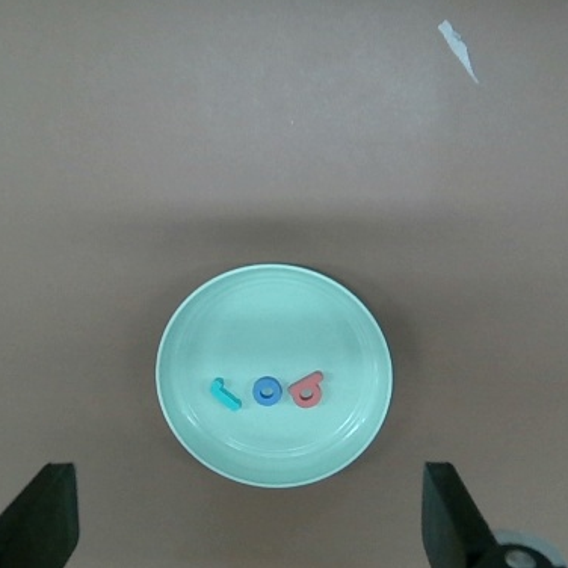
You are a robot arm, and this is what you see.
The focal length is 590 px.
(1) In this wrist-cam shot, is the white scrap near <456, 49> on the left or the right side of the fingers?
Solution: right
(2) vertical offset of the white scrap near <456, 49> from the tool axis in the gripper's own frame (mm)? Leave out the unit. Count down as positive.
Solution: -198
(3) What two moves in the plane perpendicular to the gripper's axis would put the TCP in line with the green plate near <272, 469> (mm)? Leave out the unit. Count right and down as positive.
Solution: -5, 160
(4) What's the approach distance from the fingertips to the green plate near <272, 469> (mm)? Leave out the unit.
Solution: 345
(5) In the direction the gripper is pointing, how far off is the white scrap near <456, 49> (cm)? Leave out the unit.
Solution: 32
